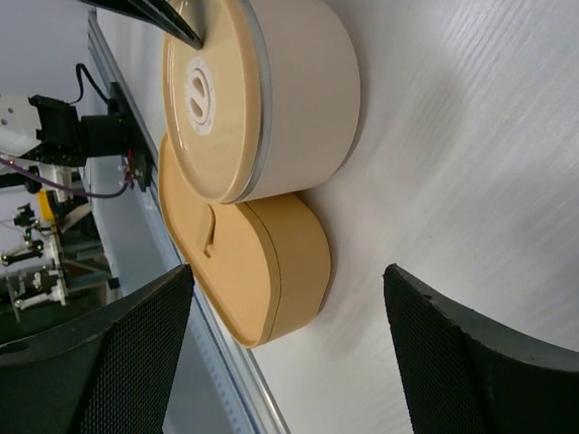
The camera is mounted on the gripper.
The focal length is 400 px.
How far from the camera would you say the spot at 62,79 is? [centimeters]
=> 82.0cm or so.
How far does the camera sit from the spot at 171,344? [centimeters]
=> 12.4cm, roughly.
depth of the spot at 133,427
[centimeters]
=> 9.5cm from the camera.
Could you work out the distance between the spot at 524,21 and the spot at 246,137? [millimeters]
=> Looks like 115mm.
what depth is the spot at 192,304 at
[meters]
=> Roughly 0.506m from the viewpoint.
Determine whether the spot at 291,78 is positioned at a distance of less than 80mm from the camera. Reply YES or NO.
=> NO.
